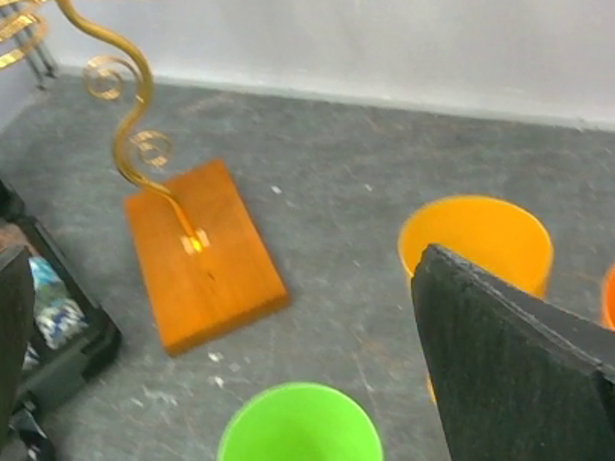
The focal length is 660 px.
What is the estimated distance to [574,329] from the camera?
101mm

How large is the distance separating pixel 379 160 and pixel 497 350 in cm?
60.6

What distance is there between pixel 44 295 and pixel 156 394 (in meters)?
0.14

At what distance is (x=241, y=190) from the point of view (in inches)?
28.26

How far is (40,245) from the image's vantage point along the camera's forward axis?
0.64 metres

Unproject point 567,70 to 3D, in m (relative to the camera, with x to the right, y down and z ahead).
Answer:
(0.254, -0.159, 0.674)

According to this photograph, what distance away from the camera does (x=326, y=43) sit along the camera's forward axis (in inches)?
30.30

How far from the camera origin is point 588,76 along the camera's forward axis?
0.67 metres

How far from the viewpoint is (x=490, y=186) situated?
653mm

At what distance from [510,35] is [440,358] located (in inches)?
23.62

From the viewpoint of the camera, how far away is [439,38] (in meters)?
0.70

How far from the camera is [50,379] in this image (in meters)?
0.55

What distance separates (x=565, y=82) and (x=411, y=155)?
0.17 m

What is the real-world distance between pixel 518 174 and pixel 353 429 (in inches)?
14.91

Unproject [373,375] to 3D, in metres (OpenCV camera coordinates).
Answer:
(0.051, 0.115, 0.547)

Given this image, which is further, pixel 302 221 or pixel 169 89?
pixel 169 89

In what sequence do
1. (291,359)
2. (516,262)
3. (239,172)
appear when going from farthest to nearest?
(239,172) → (291,359) → (516,262)

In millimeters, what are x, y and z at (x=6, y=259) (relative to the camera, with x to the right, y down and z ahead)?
(-61, 6, 128)

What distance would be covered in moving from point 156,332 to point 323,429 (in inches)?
11.04

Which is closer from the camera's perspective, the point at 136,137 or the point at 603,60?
the point at 603,60

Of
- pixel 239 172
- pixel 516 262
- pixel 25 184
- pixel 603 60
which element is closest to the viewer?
pixel 516 262

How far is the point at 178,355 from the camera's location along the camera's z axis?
0.59m

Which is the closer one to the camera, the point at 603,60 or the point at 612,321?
the point at 612,321
